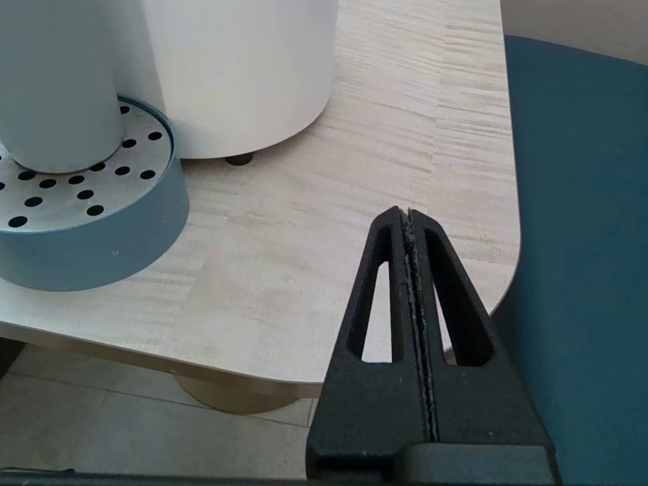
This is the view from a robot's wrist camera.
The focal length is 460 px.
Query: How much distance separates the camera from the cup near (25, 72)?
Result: 0.212 m
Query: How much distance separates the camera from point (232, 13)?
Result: 0.252 m
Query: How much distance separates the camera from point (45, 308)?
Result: 0.257 m
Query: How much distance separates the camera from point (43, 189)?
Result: 0.250 m
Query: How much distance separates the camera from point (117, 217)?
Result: 0.243 m
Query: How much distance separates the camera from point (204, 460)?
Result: 0.913 m
